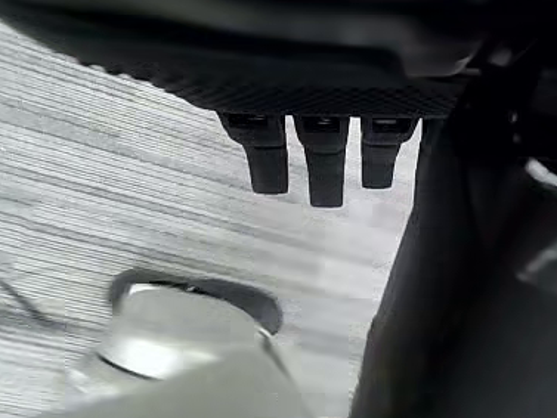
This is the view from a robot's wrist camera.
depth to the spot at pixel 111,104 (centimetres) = 57.5
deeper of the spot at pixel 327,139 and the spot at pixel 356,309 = spot at pixel 356,309
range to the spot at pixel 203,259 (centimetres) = 57.0
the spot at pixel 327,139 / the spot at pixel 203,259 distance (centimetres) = 45.9
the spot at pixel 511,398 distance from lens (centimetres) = 5.9
